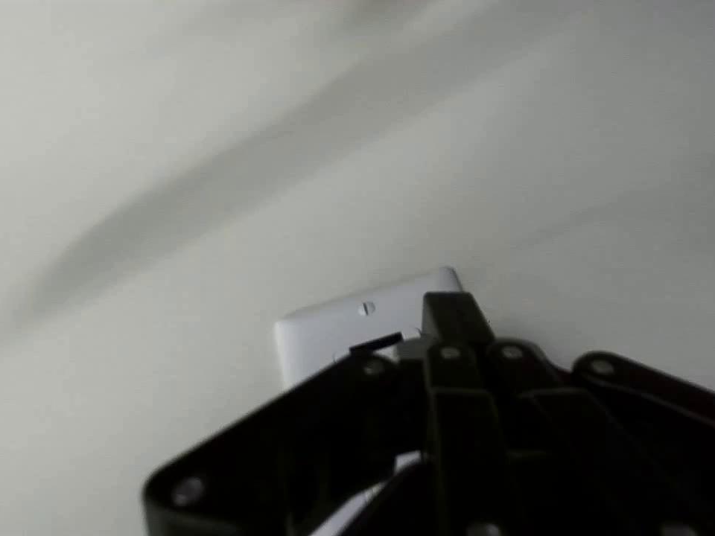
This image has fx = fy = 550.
The camera's distance to the spot at pixel 424,375 comes out to 123 millimetres.
The actual distance between the spot at pixel 598,409 and the spot at pixel 668,394 is close to 22 millimetres.
Comparing the spot at pixel 598,409 with the spot at pixel 464,350, the nearer to the camera is the spot at pixel 598,409.
Between the spot at pixel 174,494 and the spot at pixel 668,394, the one that lies farther from the camera is the spot at pixel 668,394.
A string stretched from the spot at pixel 412,307 to the spot at pixel 464,350 would measure 86 millimetres.
